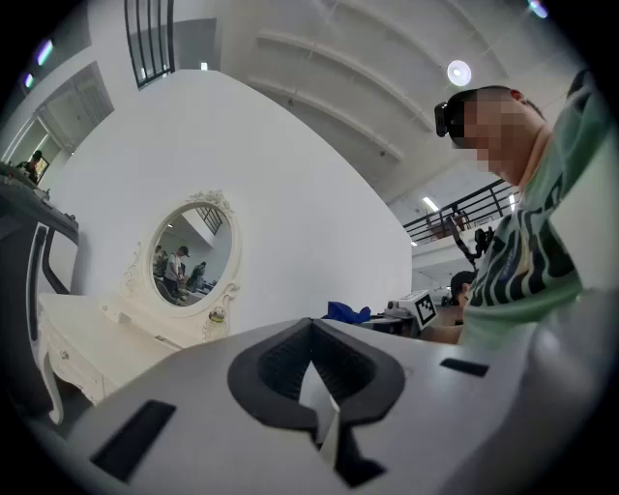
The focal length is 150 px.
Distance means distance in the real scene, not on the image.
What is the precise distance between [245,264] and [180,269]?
36.7cm

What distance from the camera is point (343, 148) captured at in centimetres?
380.3

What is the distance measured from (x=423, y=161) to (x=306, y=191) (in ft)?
15.552

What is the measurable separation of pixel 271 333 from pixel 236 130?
55.98 inches

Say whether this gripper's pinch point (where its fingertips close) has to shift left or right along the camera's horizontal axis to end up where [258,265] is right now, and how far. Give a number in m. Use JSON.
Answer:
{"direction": "left", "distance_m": 0.280}

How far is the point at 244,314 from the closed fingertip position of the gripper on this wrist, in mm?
716

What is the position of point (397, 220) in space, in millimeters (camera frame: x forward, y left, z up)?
(1337, -898, 267)

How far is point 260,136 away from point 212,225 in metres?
0.825

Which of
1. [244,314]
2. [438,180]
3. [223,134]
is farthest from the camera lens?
[438,180]

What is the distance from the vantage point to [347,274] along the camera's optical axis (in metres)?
0.952

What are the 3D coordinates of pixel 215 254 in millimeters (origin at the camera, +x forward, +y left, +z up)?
(709, 508, -41)

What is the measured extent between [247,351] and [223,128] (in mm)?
1463

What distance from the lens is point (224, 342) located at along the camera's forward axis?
0.218 feet

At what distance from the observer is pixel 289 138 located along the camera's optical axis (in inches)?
42.77

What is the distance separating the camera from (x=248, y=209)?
80.8 cm

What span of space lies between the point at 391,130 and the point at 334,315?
5192 millimetres

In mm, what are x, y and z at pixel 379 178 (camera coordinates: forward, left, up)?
(4428, -2393, 2349)

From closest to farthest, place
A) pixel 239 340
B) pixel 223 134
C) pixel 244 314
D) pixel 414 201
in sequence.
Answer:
pixel 239 340, pixel 244 314, pixel 223 134, pixel 414 201

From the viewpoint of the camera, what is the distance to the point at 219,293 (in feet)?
2.051

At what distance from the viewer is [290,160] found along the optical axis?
1.019 m

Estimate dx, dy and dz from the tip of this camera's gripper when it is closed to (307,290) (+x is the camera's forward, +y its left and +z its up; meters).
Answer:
(0.713, 0.021, -0.198)

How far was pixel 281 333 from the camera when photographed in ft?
0.277

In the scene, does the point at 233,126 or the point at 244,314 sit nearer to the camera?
the point at 244,314

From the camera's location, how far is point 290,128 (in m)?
1.133

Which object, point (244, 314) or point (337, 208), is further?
point (337, 208)

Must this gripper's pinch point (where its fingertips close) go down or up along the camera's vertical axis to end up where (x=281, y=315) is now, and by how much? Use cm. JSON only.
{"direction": "down", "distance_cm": 31.6}

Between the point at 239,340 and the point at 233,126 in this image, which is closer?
the point at 239,340
